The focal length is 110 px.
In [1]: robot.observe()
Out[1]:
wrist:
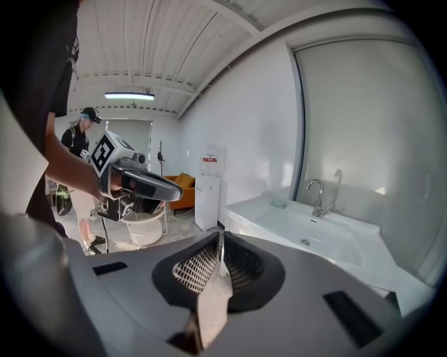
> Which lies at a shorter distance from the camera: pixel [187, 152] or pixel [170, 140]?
pixel [187, 152]
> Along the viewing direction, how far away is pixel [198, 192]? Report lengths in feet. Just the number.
5
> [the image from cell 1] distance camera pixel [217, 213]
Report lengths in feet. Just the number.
5
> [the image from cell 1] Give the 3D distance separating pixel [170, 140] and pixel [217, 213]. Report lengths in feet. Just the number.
10
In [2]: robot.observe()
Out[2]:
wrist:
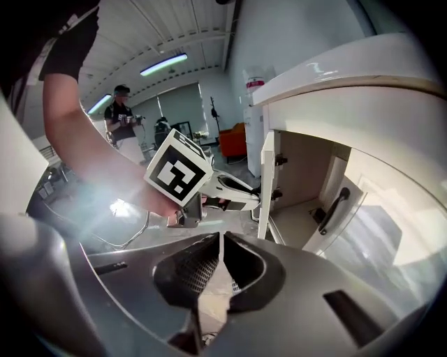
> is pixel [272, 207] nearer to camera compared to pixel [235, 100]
yes
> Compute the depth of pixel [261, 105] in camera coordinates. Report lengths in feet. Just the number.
1
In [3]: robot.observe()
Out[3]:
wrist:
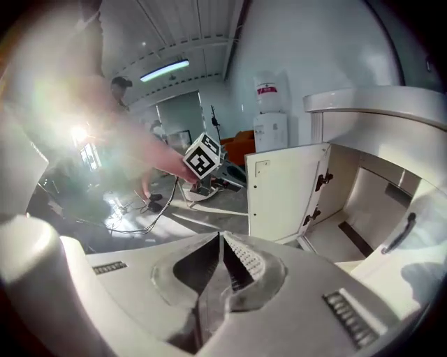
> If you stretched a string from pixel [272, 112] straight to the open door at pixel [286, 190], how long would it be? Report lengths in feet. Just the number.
3
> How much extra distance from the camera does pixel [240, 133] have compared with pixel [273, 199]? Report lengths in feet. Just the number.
7
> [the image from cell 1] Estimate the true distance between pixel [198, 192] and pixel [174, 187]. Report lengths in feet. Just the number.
5
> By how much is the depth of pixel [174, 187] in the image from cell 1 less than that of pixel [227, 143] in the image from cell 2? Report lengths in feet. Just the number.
5
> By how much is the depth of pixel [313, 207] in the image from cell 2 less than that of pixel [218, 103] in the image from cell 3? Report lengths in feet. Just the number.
8
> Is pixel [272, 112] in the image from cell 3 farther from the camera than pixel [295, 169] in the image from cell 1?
yes
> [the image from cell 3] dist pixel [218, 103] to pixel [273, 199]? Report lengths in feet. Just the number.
12
